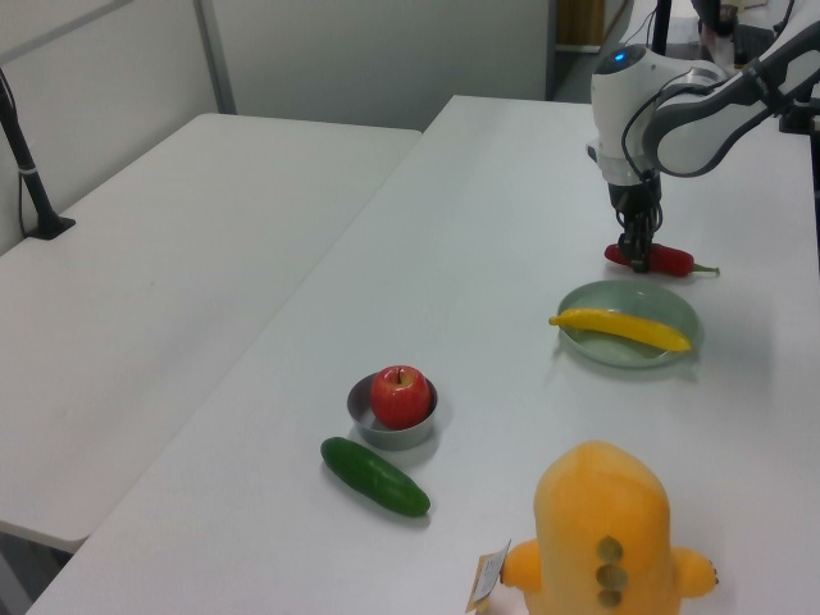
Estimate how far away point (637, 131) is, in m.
1.070
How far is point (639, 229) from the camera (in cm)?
118.5
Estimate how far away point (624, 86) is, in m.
1.030
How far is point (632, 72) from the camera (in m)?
1.021
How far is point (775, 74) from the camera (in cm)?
89.6
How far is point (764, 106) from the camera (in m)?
0.922
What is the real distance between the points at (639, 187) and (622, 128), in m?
0.109
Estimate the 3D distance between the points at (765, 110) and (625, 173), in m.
0.225
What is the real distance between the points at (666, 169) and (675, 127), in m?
0.060
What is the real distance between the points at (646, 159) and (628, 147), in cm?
3.3
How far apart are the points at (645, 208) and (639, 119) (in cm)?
15.0
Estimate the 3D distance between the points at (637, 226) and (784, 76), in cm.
32.6
